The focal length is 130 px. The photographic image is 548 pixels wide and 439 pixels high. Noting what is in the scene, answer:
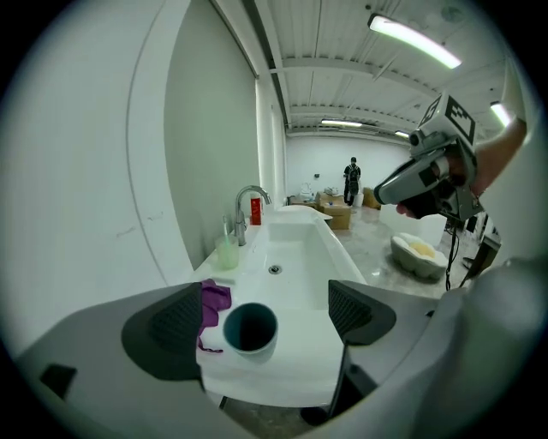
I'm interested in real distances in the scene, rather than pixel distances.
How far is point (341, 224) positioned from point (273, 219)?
2.079 metres

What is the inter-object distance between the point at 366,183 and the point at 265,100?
15.311 ft

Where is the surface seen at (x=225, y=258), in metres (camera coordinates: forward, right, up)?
(0.403, -0.154, -0.128)

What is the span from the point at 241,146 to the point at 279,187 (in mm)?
1818

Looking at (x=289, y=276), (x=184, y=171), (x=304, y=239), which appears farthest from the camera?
(x=304, y=239)

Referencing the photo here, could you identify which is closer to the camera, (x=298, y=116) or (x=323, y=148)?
(x=298, y=116)

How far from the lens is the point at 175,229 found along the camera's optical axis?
27.9 cm

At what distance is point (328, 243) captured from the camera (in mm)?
560

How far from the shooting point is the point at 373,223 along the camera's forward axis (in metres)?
2.678

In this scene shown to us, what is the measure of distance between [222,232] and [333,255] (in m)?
0.629

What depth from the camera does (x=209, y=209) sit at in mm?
640

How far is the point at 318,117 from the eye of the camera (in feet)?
10.353

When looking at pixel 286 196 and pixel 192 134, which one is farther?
pixel 286 196

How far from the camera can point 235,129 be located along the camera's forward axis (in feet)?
2.899

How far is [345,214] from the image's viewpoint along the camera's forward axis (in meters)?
2.383

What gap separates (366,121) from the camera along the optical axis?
2937mm

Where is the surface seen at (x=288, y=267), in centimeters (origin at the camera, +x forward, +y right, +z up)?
(62.7, 8.4, -23.9)
